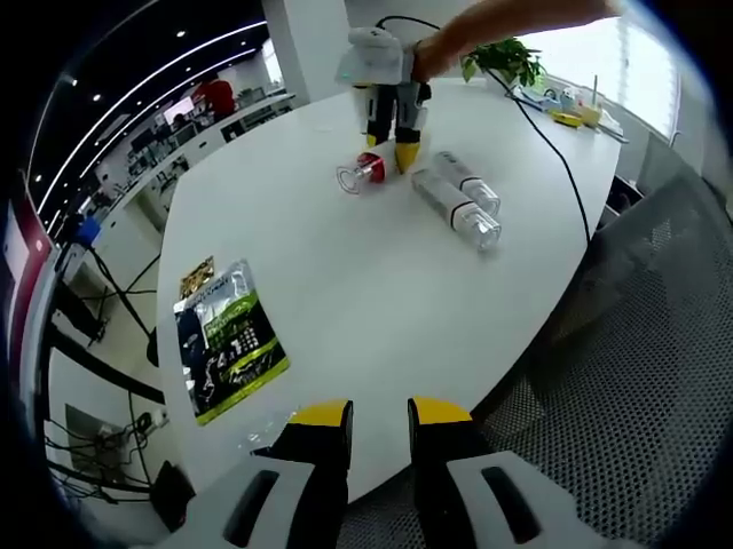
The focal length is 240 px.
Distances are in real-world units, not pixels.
Straight-line distance, the point at (551, 239) to the point at (369, 495): 28.4 cm.
Of the point at (337, 96) and the point at (377, 97), the lower depth value goes to the point at (377, 97).
The range offset of the point at (355, 126) beyond the point at (202, 220) is 12.6 cm.
